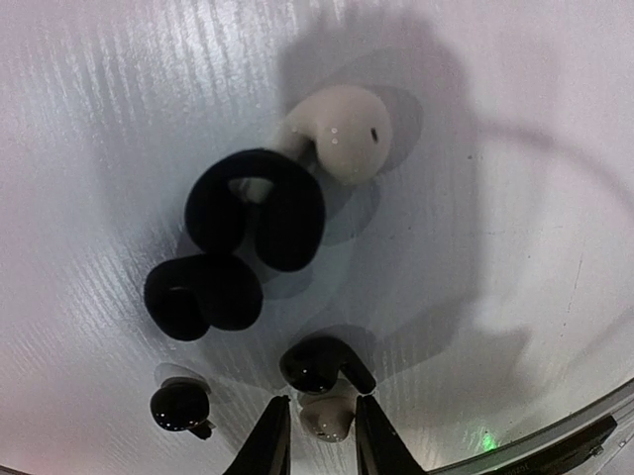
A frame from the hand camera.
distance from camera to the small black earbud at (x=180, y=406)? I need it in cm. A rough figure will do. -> 9 centimeters
